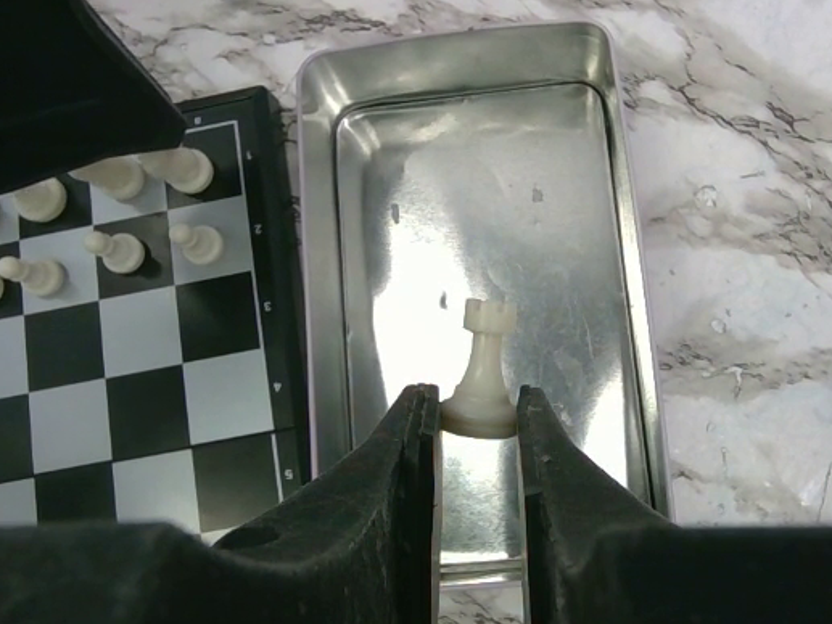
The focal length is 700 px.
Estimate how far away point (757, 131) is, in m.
0.288
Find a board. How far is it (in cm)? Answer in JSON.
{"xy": [92, 404], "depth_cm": 27.0}
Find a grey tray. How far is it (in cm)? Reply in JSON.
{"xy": [461, 132], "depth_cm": 29.3}
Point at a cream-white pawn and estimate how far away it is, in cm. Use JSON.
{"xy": [39, 275], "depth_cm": 27.3}
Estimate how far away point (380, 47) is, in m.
0.255
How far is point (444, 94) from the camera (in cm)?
29.1
